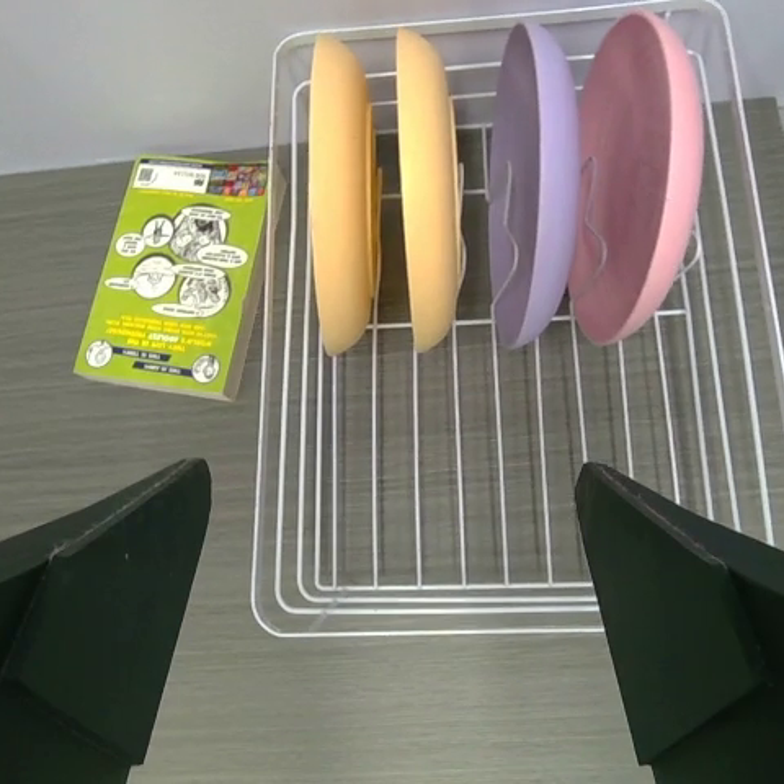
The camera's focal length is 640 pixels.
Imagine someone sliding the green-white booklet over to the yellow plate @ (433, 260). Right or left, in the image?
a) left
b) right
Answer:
b)
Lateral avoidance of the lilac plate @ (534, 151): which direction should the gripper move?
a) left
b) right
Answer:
a)
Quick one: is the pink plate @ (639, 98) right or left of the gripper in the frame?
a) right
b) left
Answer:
a)
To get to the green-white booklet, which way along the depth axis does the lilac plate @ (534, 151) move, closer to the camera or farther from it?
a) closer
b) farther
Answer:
b)
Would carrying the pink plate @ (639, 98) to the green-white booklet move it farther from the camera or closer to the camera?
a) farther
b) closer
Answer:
a)
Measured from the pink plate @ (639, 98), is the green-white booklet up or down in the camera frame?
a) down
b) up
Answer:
a)
